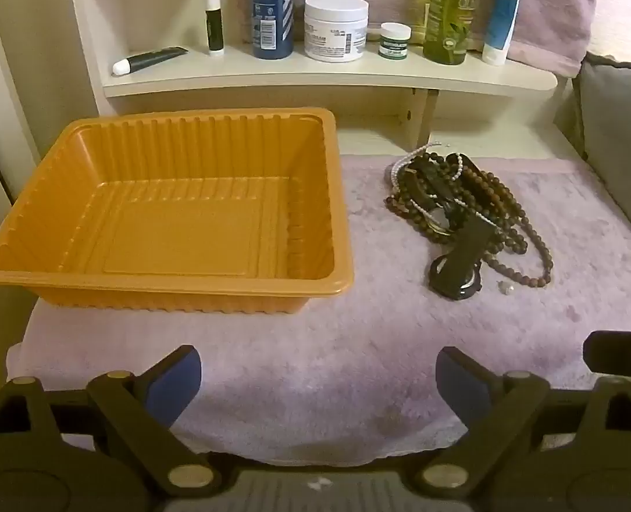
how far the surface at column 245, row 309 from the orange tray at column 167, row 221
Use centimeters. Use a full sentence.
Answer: The distance of the surface at column 245, row 309 from the orange tray at column 167, row 221 is about 13.6 cm.
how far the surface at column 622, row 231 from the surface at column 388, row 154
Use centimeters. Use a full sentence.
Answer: The distance of the surface at column 622, row 231 from the surface at column 388, row 154 is about 30.9 cm.
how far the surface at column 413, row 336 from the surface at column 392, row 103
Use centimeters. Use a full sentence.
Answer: The distance of the surface at column 413, row 336 from the surface at column 392, row 103 is about 31.2 cm.
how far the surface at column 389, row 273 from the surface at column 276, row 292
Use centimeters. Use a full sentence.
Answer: The distance of the surface at column 389, row 273 from the surface at column 276, row 292 is about 13.0 cm.
